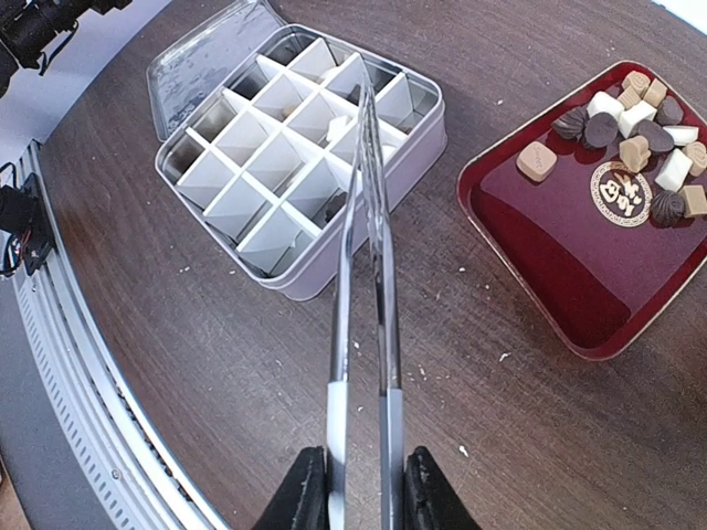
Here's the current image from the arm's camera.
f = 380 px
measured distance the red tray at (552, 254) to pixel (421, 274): 9.6 centimeters
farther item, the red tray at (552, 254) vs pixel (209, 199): Pixel (209, 199)
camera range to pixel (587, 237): 23.6 centimeters
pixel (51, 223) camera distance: 40.1 centimeters
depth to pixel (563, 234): 24.1 centimeters
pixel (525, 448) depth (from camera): 21.1 centimeters
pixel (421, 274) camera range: 26.2 centimeters
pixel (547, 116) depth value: 25.3 centimeters
